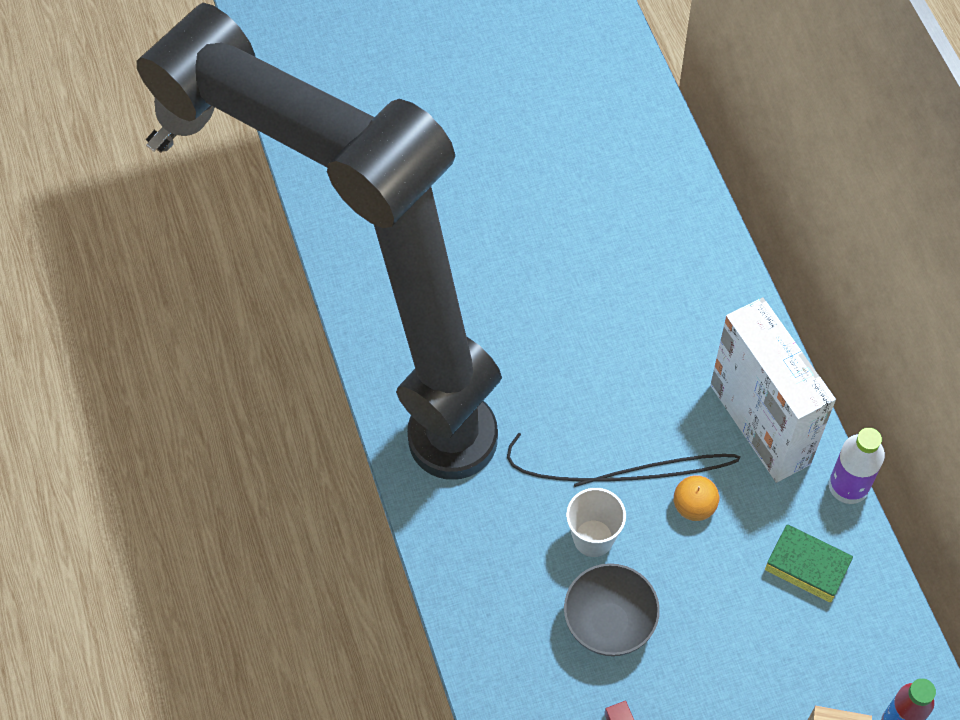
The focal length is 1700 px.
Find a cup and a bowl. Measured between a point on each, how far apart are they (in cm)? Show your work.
Cup: at (595, 520), depth ≈ 228.4 cm
Bowl: at (611, 609), depth ≈ 222.6 cm
Offset across the image ≈ 11.2 cm
Depth offset = 228.4 - 222.6 = 5.8 cm
Straight-line distance = √(offset across the image² + depth offset²) = √(11.2² + 5.8²) = 12.6 cm
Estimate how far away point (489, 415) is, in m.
2.325
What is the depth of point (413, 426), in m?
2.319
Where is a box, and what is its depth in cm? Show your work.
Position in the image: (771, 389)
Edges: (725, 322), (814, 453)
Size in pixels = √((814 - 725)² + (453 - 322)²) = 158 px
Real size ≈ 22.0 cm
Distance = focal length · real size / size in pixels = 1700 · 22.0 / 158 = 236.7 cm
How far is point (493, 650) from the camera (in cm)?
220.7
